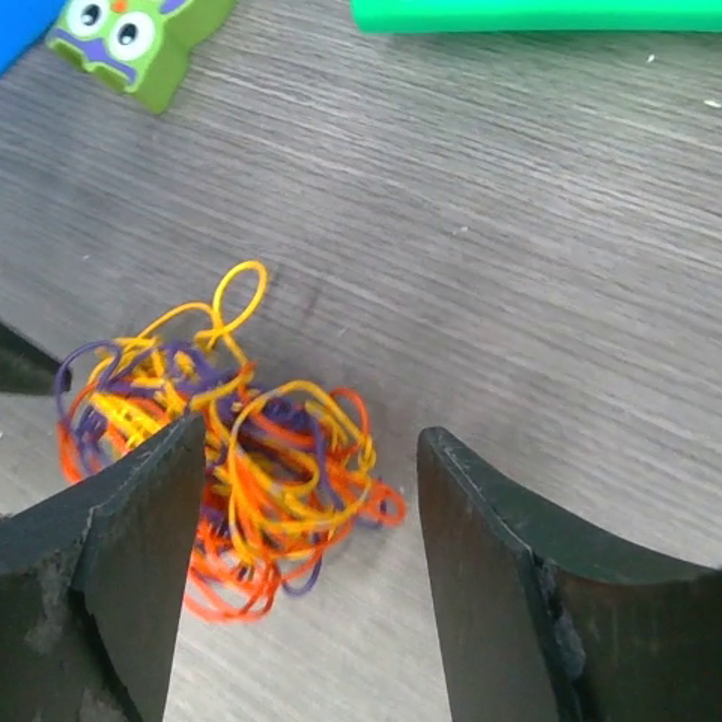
Which way, left or right, would I slide the gripper in a photo edit to move it toward the green owl toy?

left

If you faced the camera, which of your ears, left or right, would be farther from the green owl toy?

left

